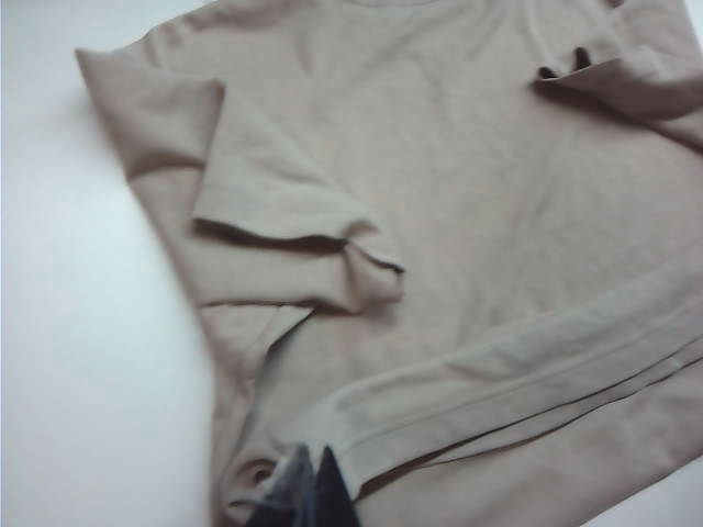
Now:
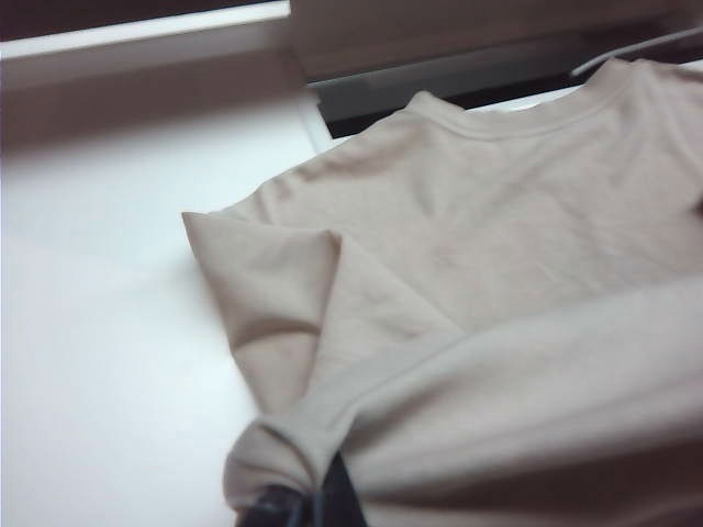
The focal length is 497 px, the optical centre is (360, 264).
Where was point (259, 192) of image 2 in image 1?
[150, 36]
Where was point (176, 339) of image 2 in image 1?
[76, 167]
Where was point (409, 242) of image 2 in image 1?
[288, 95]
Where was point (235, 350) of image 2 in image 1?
[130, 180]
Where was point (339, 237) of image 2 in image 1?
[224, 86]
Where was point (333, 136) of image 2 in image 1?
out of view
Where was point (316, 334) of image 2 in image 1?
[202, 169]
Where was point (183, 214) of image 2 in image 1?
[77, 51]
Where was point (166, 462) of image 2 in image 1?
[75, 263]
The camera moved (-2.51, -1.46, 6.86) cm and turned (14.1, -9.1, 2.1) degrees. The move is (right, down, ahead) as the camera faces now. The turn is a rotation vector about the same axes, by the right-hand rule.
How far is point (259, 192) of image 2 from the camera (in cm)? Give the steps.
Same point in image 1: (150, 36)
Lens distortion: small
With the camera's turn undone = (150, 36) rotated by (-14.1, 9.1, -2.1) degrees = (244, 184)
Parallax in x = 244 - 259 = -15 px
Pixels from centre = 244 - 360 = -116 px
Depth = (focal length * move right - pixels from centre * move ahead) / parallax = (497 * (-2.51) - (-116) * 6.86) / (-15) = (-1247.47 - (-795.76)) / (-15) = -451.71 / (-15) = 30.1 cm
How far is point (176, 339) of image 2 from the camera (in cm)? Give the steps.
Same point in image 1: (76, 167)
Lens distortion: small
With the camera's turn undone = (76, 167) rotated by (-14.1, 9.1, -2.1) degrees = (175, 301)
Parallax in y = 301 - 339 = -38 px
Pixels from centre = 301 - 264 = 37 px
Depth = (focal length * move down - pixels from centre * move ahead) / parallax = (497 * (-1.46) - 37 * 6.86) / (-38) = (-725.62 - 253.82) / (-38) = -979.44 / (-38) = 25.8 cm
